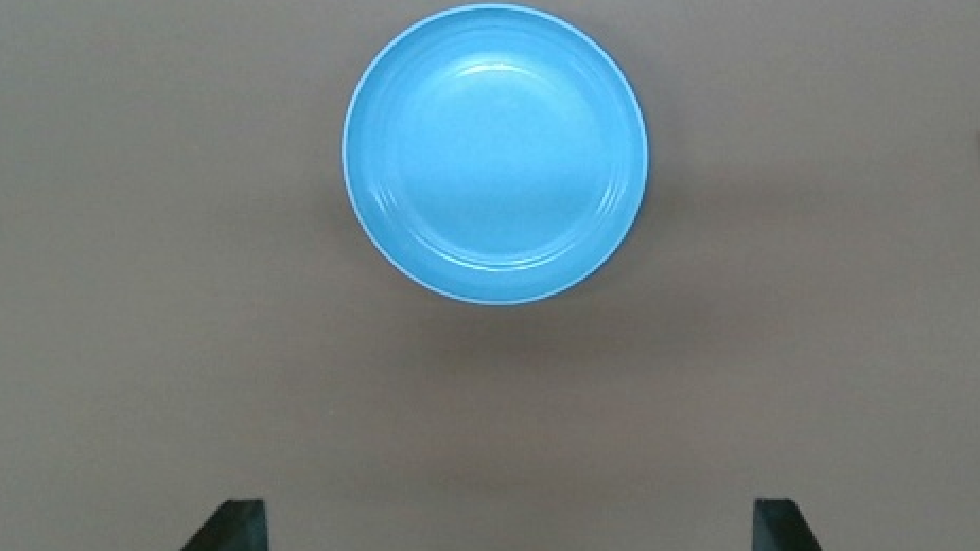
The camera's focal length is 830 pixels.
- forward reach from the fingertips to the blue plate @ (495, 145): 15 inches.
- the blue plate in-plane TCP correction: Left by 1 inch / up by 3 inches.
